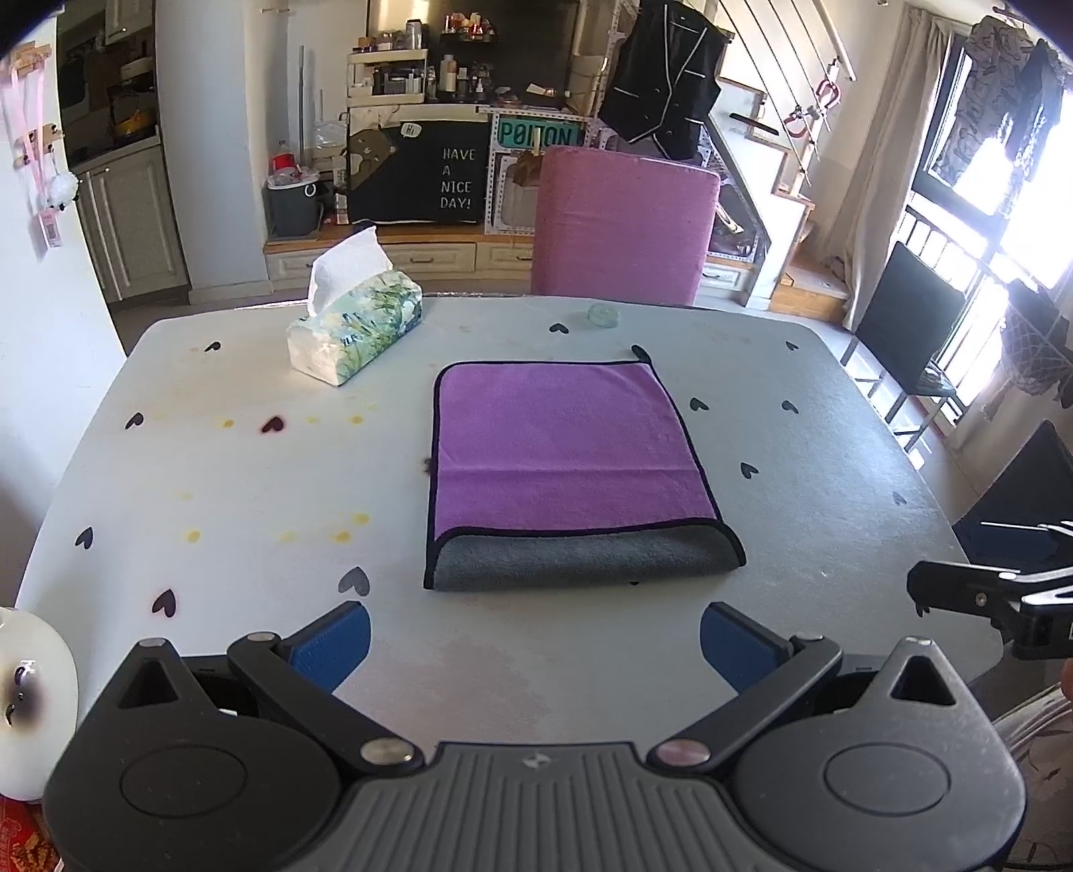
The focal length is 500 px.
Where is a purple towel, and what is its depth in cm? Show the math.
Location: (564, 443)
Edges: (429, 477), (704, 470)
Size in pixels = sqrt((704 - 429)^2 + (477 - 470)^2) = 275 px
Physical size: about 29.3 cm
Depth = focal length * physical size / size in pixels = 500 * 29.3 / 275 = 53.3 cm
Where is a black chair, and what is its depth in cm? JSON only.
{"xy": [906, 335], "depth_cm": 140.5}
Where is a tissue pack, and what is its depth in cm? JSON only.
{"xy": [356, 322], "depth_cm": 53.2}
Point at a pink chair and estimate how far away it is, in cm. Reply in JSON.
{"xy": [621, 228], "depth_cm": 176.8}
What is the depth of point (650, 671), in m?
0.384
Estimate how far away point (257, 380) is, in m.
0.544
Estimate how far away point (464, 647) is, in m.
0.380
